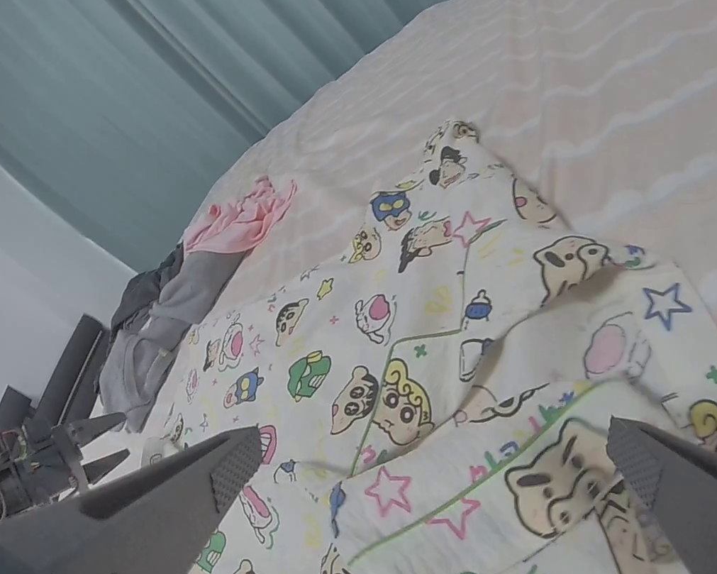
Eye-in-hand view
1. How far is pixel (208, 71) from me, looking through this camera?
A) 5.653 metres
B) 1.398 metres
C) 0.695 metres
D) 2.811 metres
B
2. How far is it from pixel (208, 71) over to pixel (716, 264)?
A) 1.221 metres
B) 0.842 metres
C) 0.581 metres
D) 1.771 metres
D
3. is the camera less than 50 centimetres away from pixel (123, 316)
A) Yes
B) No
B
